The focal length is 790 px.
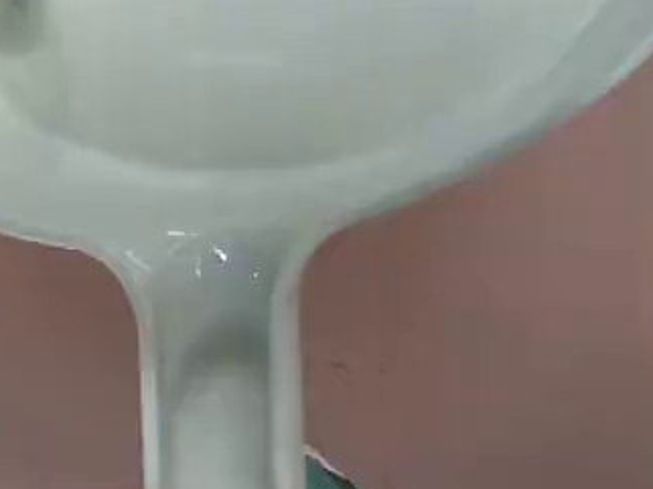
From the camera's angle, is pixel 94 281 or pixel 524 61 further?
pixel 94 281

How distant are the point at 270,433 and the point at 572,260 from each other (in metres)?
0.270

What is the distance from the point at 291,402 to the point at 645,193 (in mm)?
279

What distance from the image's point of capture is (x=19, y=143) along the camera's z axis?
189 millimetres

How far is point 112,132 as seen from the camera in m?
0.198

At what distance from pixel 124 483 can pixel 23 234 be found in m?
0.313

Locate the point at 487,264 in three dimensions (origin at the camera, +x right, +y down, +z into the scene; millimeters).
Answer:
(77, 10, 383)

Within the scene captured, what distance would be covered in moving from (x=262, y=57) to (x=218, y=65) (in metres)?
0.011

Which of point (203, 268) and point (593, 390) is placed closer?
point (203, 268)

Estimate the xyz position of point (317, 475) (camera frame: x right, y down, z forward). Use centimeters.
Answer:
(-0.3, 6.4, 21.3)

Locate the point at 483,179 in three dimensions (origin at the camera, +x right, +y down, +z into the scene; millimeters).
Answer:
(74, -30, 380)

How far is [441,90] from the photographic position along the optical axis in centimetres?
19.2

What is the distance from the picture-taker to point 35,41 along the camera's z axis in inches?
7.85

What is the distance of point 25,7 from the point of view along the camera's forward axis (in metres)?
0.200

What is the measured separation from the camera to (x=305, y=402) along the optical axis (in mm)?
406

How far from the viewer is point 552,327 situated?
0.381 m

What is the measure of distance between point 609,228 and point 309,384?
0.164 metres

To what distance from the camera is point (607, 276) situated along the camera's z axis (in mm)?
374

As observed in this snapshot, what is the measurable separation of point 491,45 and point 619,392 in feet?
0.801

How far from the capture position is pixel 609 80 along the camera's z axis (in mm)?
146

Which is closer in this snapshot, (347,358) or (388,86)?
(388,86)

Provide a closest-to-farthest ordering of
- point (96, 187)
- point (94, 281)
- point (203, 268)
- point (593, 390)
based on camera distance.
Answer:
point (203, 268) → point (96, 187) → point (593, 390) → point (94, 281)

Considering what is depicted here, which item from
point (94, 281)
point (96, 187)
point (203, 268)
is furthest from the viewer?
point (94, 281)
